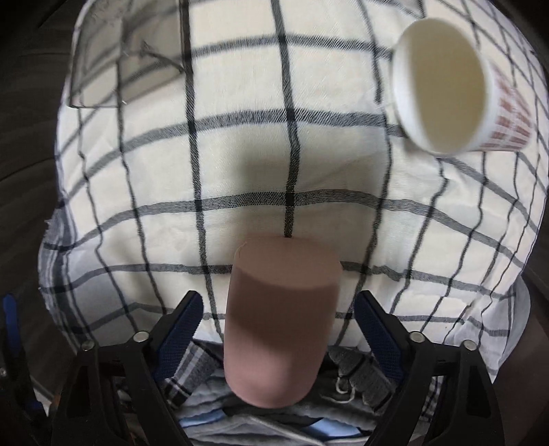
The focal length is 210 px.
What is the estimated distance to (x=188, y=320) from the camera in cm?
9.2

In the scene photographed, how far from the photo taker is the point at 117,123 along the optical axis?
3.95 inches

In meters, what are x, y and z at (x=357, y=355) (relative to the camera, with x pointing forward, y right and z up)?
(0.177, 0.079, -0.120)

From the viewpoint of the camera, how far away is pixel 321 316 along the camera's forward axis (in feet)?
0.306

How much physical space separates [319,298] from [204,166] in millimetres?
94

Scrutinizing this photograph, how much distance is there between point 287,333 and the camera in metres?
0.089

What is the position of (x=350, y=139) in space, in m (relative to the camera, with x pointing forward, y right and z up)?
(0.098, 0.038, 0.051)

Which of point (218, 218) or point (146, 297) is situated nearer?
point (218, 218)

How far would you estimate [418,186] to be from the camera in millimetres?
102

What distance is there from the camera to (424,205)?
0.107 m

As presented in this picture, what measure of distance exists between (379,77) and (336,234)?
9.6 cm

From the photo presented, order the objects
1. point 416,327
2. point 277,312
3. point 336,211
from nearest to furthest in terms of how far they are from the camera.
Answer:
1. point 277,312
2. point 336,211
3. point 416,327

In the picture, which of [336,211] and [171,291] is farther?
[171,291]

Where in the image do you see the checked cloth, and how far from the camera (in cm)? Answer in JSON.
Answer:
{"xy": [240, 172], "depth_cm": 11.2}

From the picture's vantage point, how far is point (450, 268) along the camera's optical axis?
124mm

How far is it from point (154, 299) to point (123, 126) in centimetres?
15.0

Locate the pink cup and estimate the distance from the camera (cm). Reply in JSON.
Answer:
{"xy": [281, 319], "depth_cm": 9.0}

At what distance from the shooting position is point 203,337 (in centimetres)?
18.2
